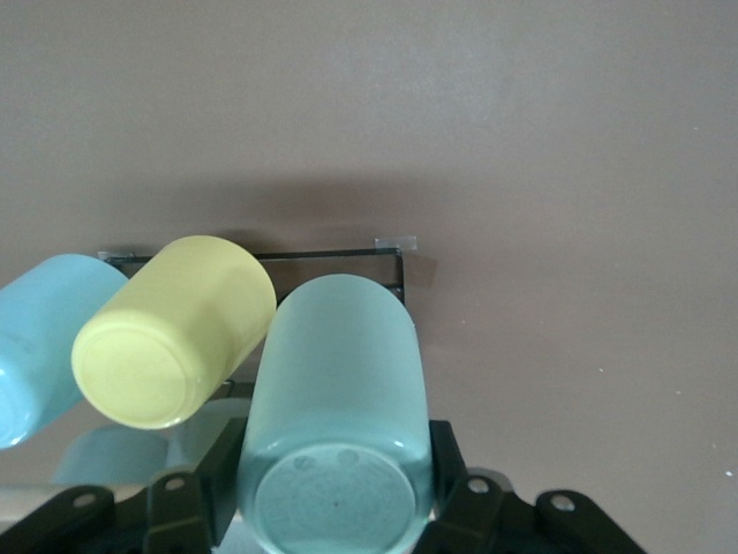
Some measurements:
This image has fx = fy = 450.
Q1. i need the depth for the light blue cup seen at <40, 335>
Answer in millimetres.
A1. 196 millimeters

Q2. Determine whether the yellow cup seen at <174, 335> is positioned farther from the camera than the mint green cup seen at <334, 391>.
A2. Yes

Q3. distance camera the point at <183, 136>
Answer in millimetres.
A3. 305 millimeters

Q4. Work out how far the point at <43, 347> is from the camera's viewpoint. Answer in millimetres.
A4. 193 millimeters

Q5. From where this photo was taken, how far away is the point at <626, 358>? Answer in millimetres.
A5. 353 millimeters

Q6. Judging from the image, how far is the yellow cup seen at <174, 335> from the light blue cup seen at <40, 335>? Answer in millimetres.
A6. 71 millimeters

Q7. What's the camera depth reading for the point at <534, 156>? Answer in millimetres.
A7. 305 millimeters

